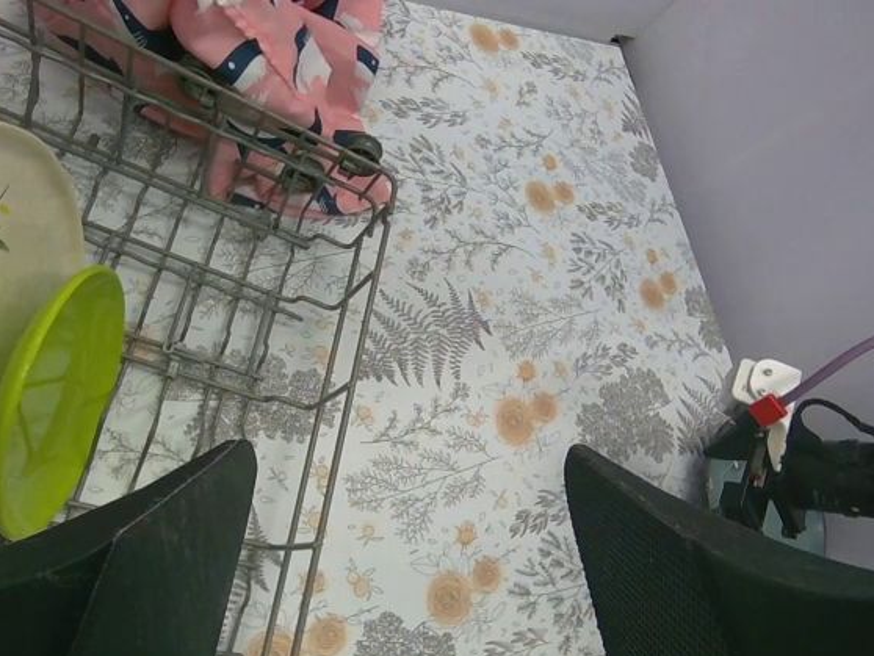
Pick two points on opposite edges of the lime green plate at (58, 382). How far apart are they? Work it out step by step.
Real size ≈ 13.9 cm
Edge pixels: (4, 535), (99, 266)
Size in the image = √((99 − 4)² + (535 − 266)²) = 285 px
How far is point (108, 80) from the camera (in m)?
0.39
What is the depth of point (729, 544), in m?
0.09
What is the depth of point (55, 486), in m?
0.36
